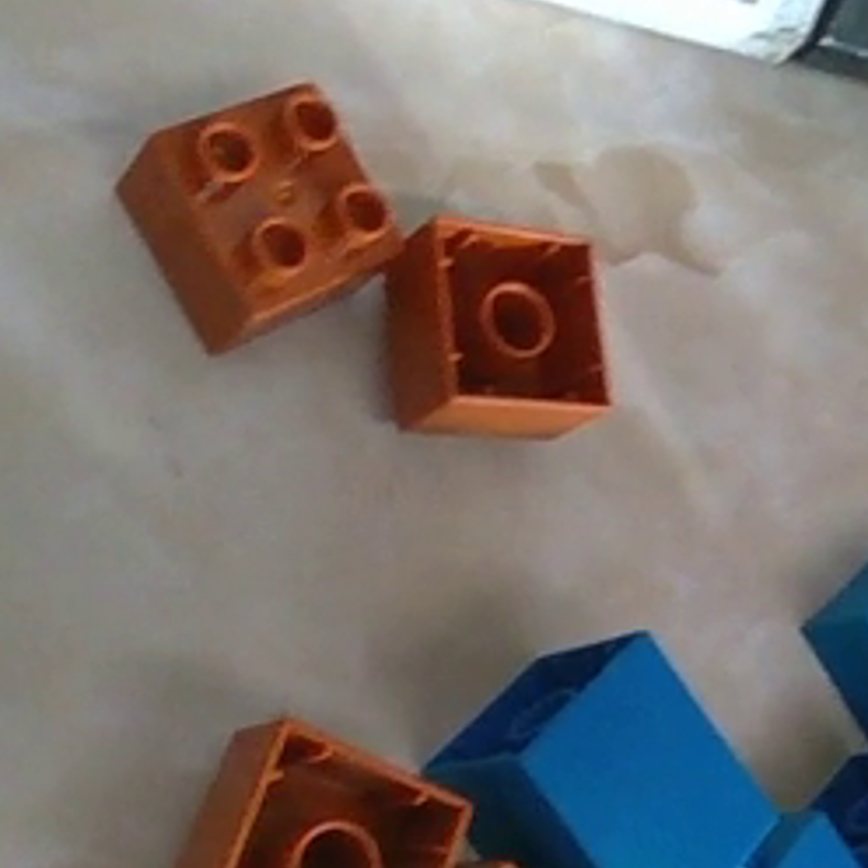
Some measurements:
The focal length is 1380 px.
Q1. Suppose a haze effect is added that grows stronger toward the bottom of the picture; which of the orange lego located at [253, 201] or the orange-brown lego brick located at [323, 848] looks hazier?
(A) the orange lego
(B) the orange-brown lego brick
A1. (B)

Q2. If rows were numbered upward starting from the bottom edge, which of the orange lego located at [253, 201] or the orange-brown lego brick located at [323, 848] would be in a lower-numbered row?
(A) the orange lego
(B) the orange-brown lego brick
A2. (B)

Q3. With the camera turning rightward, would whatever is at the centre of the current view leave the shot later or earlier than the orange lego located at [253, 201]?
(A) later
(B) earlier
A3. (A)

